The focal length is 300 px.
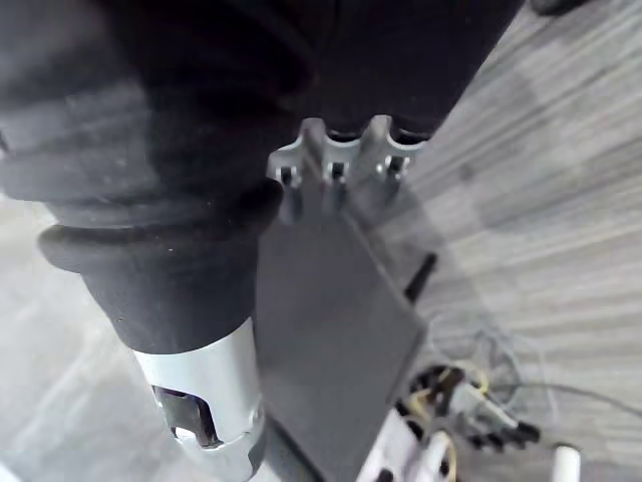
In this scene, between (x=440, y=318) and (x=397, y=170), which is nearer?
(x=397, y=170)

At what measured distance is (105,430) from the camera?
517 mm

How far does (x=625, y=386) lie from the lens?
2.112 feet

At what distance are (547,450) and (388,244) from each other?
0.763 meters

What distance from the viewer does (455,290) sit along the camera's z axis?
0.750 meters

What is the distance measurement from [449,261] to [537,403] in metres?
0.469

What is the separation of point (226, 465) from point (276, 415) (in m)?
0.312

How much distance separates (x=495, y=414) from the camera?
852 mm

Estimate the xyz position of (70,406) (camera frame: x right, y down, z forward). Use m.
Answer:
(-0.410, 0.256, 0.503)

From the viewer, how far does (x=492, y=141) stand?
1.773ft

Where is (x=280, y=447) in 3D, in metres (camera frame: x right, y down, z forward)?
(-0.040, 0.227, 0.355)

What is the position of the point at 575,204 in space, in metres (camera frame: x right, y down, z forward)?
(0.453, -0.086, 0.524)

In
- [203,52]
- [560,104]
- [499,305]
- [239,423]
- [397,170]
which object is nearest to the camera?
[203,52]

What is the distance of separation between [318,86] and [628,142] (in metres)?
0.606

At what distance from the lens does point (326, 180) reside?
0.168m

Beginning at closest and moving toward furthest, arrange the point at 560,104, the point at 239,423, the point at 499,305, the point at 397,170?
1. the point at 239,423
2. the point at 397,170
3. the point at 560,104
4. the point at 499,305

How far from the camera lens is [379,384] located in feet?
1.574

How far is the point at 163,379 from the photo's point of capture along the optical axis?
70 millimetres

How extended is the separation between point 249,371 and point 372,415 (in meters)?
0.438

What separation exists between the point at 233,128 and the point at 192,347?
0.152ft

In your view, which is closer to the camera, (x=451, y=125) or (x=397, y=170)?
(x=397, y=170)

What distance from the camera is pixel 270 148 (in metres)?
0.062

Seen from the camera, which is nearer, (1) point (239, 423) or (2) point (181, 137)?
(2) point (181, 137)
